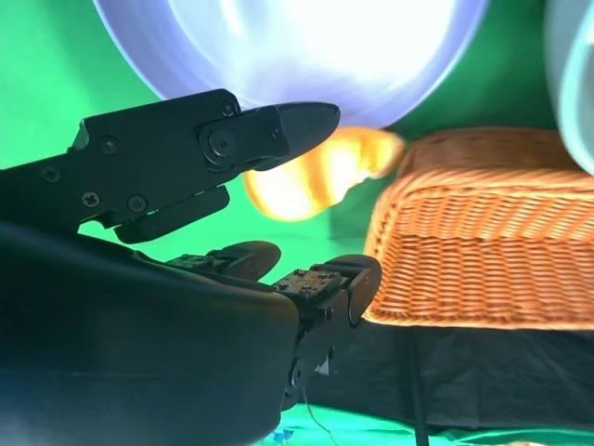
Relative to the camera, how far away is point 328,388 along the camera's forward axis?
0.759m

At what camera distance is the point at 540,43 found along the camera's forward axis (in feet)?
0.701

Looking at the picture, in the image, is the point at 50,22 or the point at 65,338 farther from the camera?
the point at 50,22

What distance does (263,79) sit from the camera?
23.2 centimetres

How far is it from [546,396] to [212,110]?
3.044ft

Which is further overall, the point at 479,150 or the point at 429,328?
the point at 429,328

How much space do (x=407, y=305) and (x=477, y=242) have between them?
9.6 centimetres

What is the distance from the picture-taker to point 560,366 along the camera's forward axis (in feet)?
2.526

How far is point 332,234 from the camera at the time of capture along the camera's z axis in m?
0.365

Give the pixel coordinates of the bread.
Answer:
(316, 177)

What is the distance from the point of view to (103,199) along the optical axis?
0.225 feet

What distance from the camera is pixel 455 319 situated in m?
0.329

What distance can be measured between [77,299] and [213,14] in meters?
0.202

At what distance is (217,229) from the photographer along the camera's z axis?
370 mm

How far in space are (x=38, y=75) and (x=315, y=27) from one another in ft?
0.621

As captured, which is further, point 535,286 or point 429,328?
point 429,328

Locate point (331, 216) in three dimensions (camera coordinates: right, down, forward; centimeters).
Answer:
(2.9, -0.6, 34.3)

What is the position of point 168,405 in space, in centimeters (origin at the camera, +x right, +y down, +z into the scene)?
(-2.1, 2.9, 5.7)
